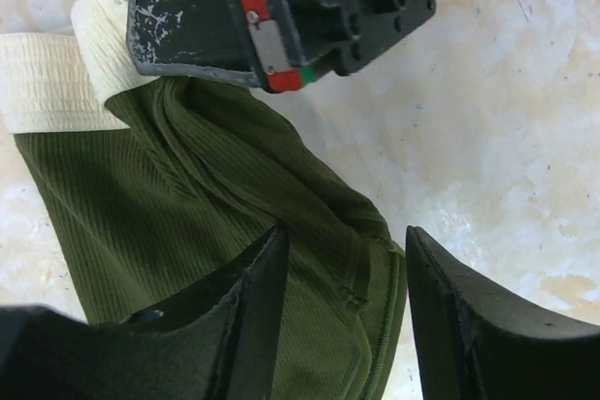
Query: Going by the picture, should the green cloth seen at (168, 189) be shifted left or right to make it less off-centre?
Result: right
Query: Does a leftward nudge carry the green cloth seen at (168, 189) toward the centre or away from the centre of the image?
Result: away from the centre
